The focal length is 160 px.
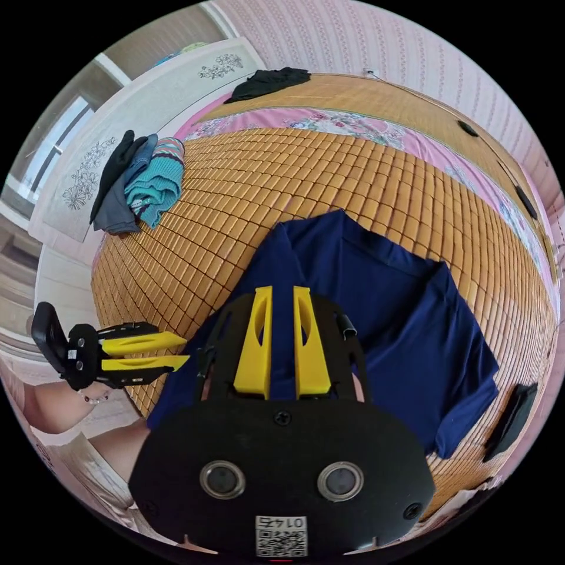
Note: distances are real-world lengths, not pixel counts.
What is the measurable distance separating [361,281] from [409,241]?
107 mm

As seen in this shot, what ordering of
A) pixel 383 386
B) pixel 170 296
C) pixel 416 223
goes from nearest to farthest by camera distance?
1. pixel 383 386
2. pixel 416 223
3. pixel 170 296

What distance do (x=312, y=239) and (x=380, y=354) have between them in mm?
176

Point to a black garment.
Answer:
(268,83)

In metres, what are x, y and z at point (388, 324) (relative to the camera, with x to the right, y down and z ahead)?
(0.133, 0.045, 0.181)

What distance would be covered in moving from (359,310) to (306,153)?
33.9 cm

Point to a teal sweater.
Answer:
(150, 182)

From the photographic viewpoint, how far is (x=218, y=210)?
0.298 metres

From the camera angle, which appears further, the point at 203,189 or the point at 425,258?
the point at 203,189

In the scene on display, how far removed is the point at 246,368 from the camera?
0.212 feet

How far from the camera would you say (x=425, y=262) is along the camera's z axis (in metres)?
0.180

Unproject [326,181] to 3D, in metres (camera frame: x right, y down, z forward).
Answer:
(0.078, -0.193, 0.255)

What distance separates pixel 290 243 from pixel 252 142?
14.32 inches

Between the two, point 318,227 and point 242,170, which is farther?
point 242,170

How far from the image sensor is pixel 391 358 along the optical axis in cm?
17.0

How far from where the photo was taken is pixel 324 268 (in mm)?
213

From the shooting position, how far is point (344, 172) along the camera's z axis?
25.2cm

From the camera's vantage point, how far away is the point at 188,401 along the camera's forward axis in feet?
0.705

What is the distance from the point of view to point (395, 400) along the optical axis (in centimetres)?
15.4
